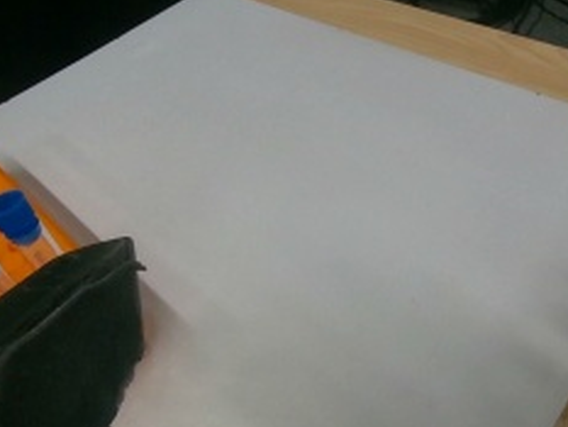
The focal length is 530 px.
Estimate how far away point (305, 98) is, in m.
0.43
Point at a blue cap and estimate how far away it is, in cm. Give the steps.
Pixel: (8, 211)
Endpoints: (0, 197), (27, 243)
Apparent size = sqrt((27 - 0)^2 + (243 - 197)^2) = 53 px
Physical size: about 2.2 cm
Depth = focal length * physical size / apparent size = 530 * 2.2 / 53 = 22.0 cm
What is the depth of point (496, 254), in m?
0.31
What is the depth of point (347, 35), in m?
0.49
